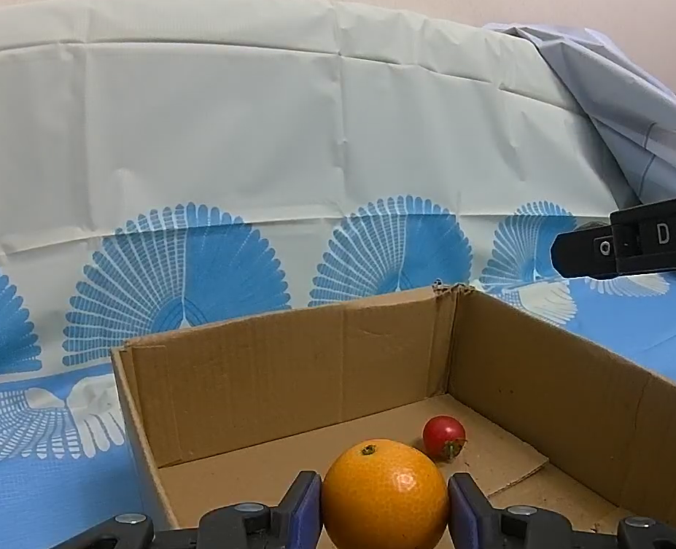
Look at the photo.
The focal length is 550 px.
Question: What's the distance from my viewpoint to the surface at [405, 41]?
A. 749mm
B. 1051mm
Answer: A

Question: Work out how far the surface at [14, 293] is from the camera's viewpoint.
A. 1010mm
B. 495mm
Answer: B

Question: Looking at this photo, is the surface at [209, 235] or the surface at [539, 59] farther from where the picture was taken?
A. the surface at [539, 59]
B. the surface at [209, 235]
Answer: A

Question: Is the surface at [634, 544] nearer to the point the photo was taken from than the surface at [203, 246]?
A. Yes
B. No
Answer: A

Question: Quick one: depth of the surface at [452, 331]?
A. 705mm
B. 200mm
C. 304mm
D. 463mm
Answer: D

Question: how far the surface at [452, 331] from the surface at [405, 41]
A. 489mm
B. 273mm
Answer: A

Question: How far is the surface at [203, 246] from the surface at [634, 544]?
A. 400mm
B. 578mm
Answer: B

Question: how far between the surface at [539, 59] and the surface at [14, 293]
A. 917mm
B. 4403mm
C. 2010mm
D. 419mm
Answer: A

